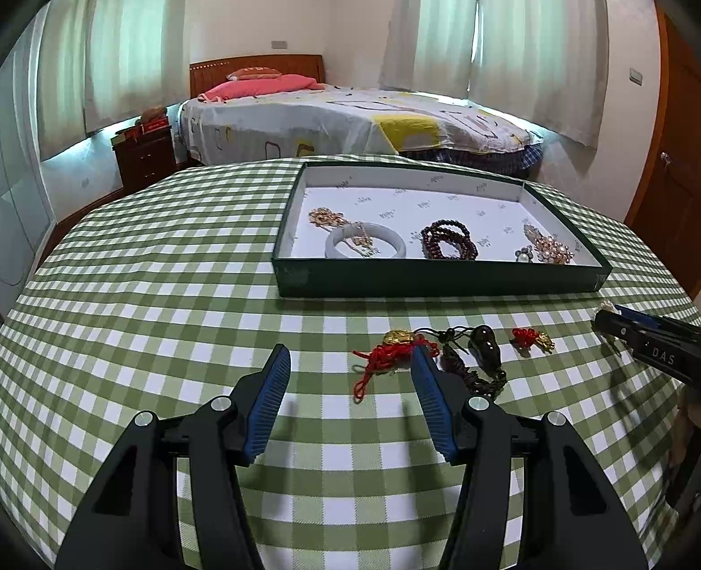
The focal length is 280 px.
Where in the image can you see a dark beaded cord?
(479, 355)

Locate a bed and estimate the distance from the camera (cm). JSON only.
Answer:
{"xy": [351, 118], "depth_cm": 51.5}

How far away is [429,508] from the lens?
3.76 inches

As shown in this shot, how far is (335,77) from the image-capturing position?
218.8cm

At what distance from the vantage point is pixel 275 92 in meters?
1.590

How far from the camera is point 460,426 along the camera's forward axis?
6.8cm

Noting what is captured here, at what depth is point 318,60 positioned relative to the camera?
83.21 inches

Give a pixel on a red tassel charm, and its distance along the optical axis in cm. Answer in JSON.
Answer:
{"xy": [388, 355], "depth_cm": 15.2}

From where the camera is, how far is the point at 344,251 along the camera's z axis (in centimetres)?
23.9

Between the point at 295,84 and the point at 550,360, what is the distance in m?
2.296

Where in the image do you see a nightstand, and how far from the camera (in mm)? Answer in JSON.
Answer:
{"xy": [146, 155], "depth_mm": 1379}

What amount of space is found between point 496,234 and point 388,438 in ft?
0.831

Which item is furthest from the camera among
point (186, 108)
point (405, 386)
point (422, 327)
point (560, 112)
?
point (186, 108)

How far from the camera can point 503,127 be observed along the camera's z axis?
107.6cm

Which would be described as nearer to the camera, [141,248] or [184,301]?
[184,301]

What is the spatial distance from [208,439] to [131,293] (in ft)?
0.680

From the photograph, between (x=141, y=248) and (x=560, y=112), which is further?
(x=560, y=112)

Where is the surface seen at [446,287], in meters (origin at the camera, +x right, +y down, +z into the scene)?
(0.071, 0.002, 0.196)

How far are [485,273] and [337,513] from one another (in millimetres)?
181

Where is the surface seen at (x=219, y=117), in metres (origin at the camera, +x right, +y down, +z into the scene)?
(-0.622, -0.789, 1.024)

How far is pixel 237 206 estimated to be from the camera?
30.7 centimetres
